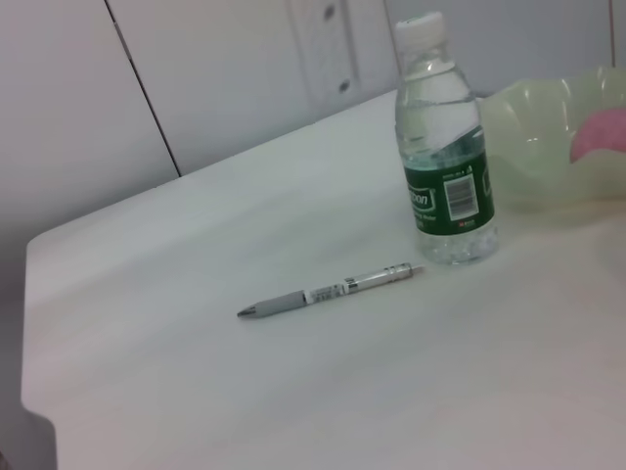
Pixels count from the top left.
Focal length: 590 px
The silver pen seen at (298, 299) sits 46 cm from the camera.
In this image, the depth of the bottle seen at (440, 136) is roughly 40 cm.
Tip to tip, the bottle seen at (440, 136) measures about 18 cm.
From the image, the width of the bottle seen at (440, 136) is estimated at 6 cm.
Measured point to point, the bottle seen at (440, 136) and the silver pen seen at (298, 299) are 16 cm apart.
